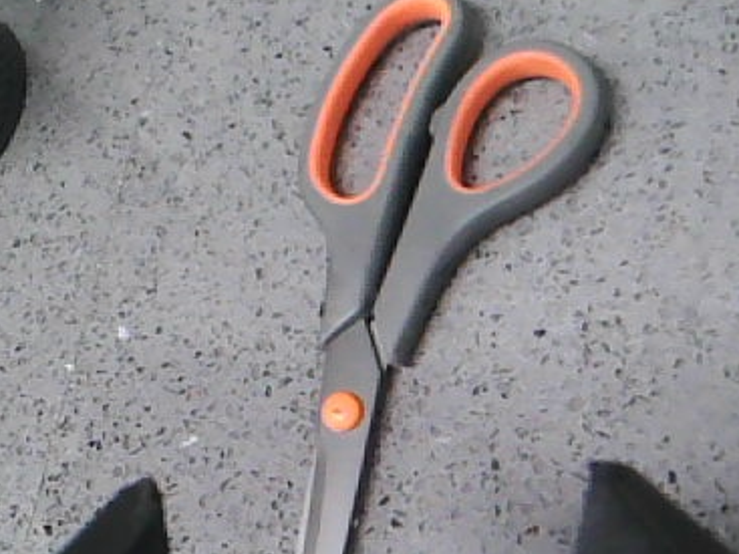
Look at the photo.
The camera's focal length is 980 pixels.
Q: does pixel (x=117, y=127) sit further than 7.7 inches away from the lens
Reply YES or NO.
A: YES
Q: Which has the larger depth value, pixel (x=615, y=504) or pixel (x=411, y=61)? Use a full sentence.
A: Of pixel (x=615, y=504) and pixel (x=411, y=61), the more distant from the viewpoint is pixel (x=411, y=61).
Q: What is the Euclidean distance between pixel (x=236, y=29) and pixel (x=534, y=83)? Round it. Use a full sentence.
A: Taking depth into account, pixel (x=236, y=29) and pixel (x=534, y=83) are 4 inches apart.
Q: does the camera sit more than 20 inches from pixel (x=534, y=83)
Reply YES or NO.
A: NO
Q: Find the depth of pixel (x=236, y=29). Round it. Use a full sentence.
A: In this image, the depth of pixel (x=236, y=29) is roughly 12 inches.
